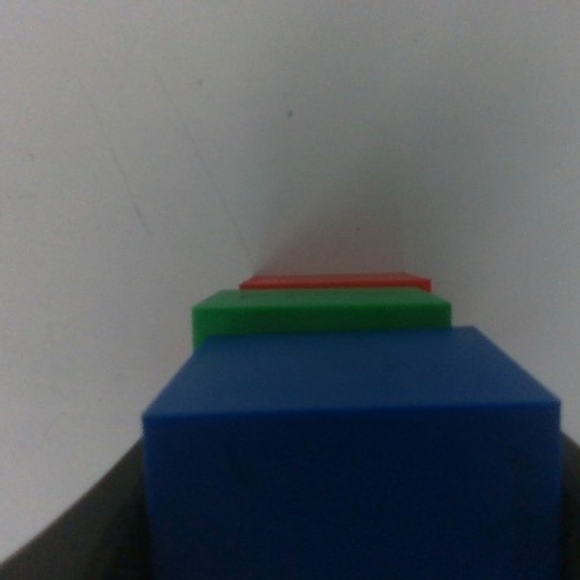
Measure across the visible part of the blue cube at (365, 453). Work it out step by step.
Physical size ≈ 5.4 cm
Opposite edges: (145, 453), (559, 453)
Size in the image = 559 - 145 = 414 px
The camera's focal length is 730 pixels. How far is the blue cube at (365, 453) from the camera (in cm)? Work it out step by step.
Depth = focal length * physical size / size in the image = 730 * 5.4 / 414 = 9.5 cm
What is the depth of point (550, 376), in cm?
24.0
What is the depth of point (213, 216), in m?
0.233
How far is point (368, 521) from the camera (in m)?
0.092
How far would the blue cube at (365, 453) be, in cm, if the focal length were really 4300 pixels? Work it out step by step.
Depth = focal length * physical size / size in the image = 4300 * 5.4 / 414 = 56.1 cm
